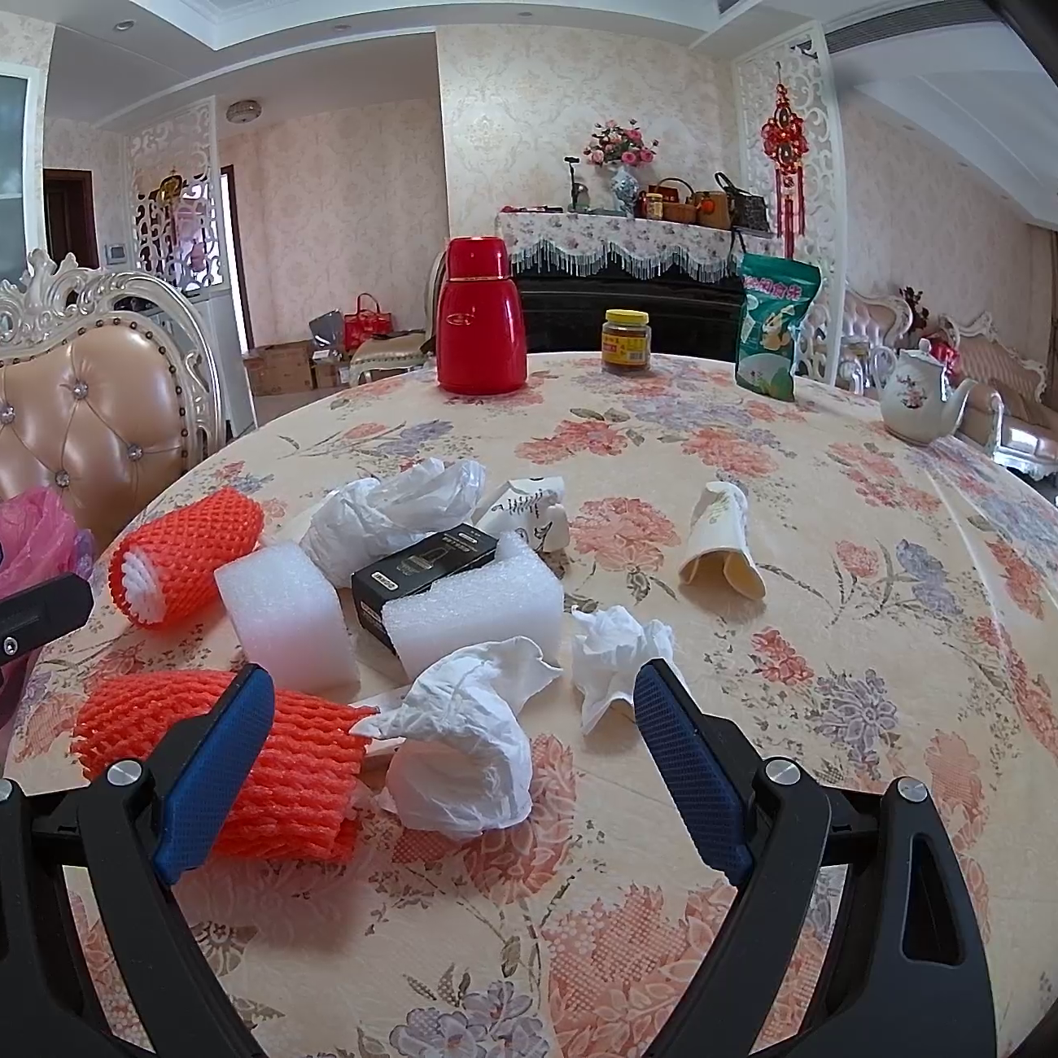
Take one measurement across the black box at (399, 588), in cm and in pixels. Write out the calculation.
True size: about 9.1 cm
Opposite edges: (360, 626), (468, 524)
Size in pixels = sqrt((468 - 360)^2 + (626 - 524)^2) = 149 px
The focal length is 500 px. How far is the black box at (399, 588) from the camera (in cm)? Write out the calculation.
Distance = focal length * true size / size in pixels = 500 * 9.1 / 149 = 30.5 cm
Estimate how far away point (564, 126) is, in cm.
204.2
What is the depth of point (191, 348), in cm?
62.0
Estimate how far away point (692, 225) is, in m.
2.025
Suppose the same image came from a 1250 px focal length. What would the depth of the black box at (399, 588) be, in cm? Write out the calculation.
Distance = focal length * true size / size in pixels = 1250 * 9.1 / 149 = 76.3 cm
